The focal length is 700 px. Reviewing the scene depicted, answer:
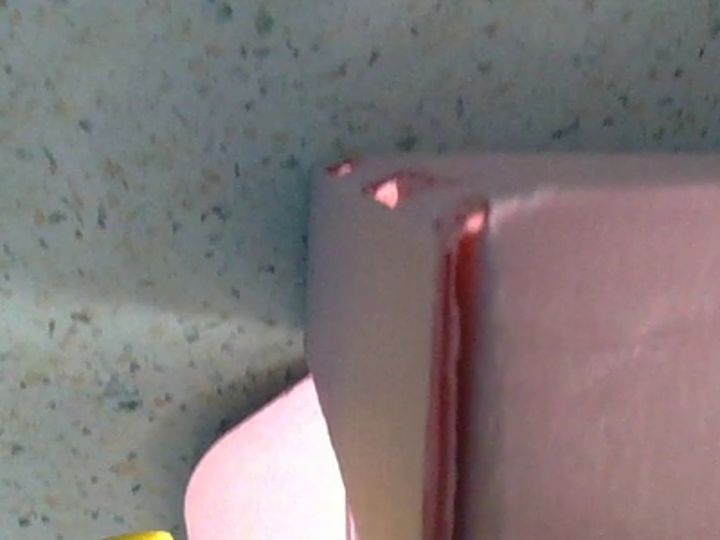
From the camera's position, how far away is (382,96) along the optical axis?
0.140m

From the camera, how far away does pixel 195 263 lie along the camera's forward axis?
146 millimetres

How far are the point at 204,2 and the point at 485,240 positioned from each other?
0.101 metres

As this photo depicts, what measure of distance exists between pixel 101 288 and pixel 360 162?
5.9cm

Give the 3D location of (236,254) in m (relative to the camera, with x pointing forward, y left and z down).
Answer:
(0.147, 0.025, -0.003)

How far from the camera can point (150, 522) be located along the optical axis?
0.166 m

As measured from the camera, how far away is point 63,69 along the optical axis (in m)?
0.130

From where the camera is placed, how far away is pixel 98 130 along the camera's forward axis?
0.135m

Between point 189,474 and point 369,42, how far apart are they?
0.340 feet

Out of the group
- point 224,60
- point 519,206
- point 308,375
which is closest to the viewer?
point 519,206

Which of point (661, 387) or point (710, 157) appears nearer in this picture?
point (661, 387)

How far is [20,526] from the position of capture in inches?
6.37

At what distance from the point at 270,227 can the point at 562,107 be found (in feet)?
0.214

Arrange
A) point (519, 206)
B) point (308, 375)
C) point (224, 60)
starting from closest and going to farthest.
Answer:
point (519, 206), point (224, 60), point (308, 375)

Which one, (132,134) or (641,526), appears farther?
(132,134)

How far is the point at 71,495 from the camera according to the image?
0.161 metres

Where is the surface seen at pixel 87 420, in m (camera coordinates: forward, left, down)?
(0.155, 0.060, 0.033)

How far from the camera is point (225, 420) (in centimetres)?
16.0

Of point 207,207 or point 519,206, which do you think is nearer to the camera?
point 519,206

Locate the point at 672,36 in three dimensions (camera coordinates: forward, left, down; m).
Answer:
(0.144, -0.065, -0.048)

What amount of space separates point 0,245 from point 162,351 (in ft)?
0.122

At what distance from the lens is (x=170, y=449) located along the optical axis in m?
0.160

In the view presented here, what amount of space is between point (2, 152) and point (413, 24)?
8.0 cm
